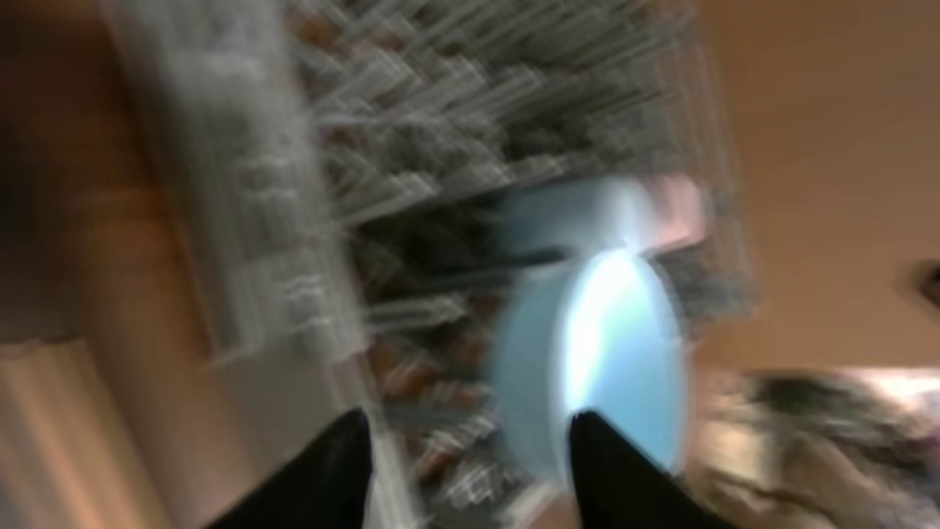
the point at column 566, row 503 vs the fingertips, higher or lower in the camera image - Lower.
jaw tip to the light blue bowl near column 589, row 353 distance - 183 mm.
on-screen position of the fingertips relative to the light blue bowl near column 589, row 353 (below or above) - Below.
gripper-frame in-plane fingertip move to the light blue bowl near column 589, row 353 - 65 mm to the right, 88 mm down.
